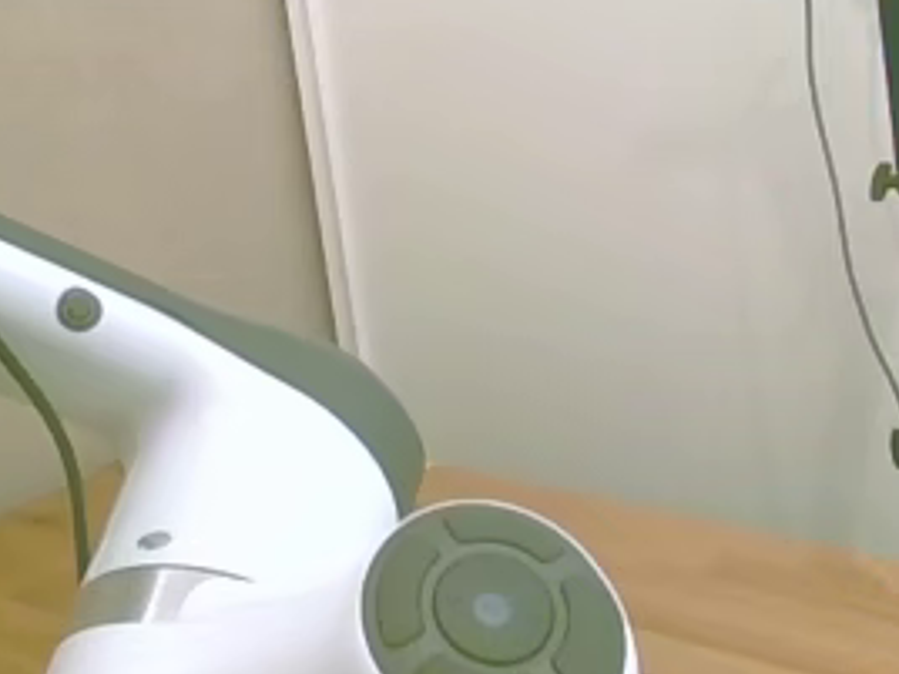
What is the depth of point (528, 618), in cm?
33.8
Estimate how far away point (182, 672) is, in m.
0.357
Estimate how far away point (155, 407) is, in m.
0.436
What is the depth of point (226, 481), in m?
0.406
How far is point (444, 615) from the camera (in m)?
0.335
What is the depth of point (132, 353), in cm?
42.3
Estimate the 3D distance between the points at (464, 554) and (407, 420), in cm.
11.0
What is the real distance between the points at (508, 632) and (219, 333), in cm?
15.5
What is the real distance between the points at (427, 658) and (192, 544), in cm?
9.5
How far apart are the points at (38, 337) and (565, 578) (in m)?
0.181
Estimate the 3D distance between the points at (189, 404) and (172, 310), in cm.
3.2
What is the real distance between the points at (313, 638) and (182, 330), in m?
0.128
